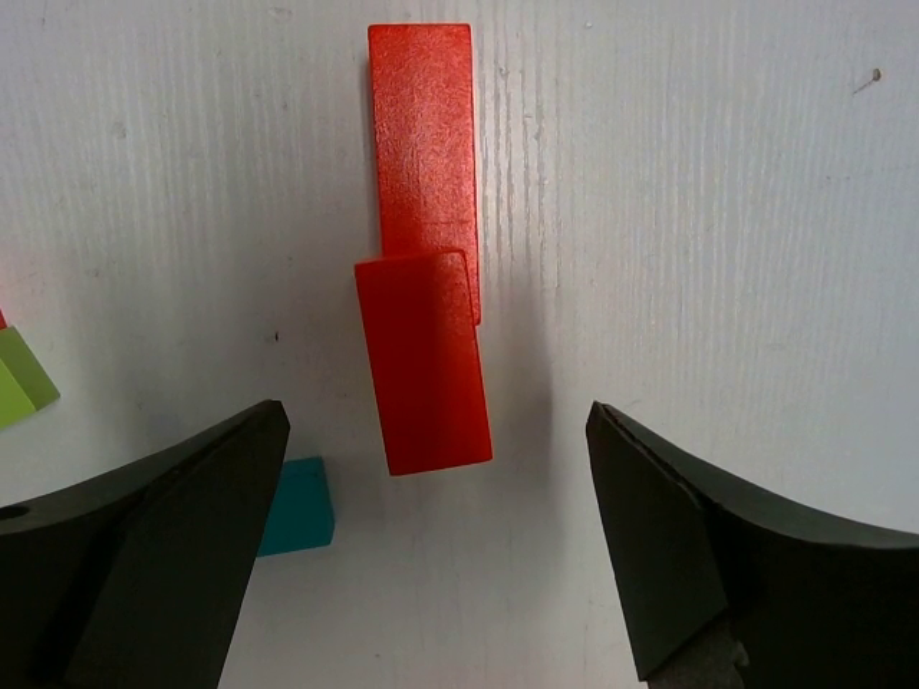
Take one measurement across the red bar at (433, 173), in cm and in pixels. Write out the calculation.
Real size ~ 2.4 cm
Edges: (377, 175), (474, 172)
Size in pixels = sqrt((474 - 377)**2 + (175 - 172)**2) = 97 px
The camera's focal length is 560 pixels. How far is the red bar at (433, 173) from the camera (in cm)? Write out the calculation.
Distance from the camera = focal length * real size / size in pixels = 560 * 2.4 / 97 = 13.9 cm
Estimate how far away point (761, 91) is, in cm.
16.9
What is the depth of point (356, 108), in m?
0.159
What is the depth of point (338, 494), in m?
0.183
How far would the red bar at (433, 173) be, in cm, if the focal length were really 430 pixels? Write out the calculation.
Distance from the camera = focal length * real size / size in pixels = 430 * 2.4 / 97 = 10.6 cm
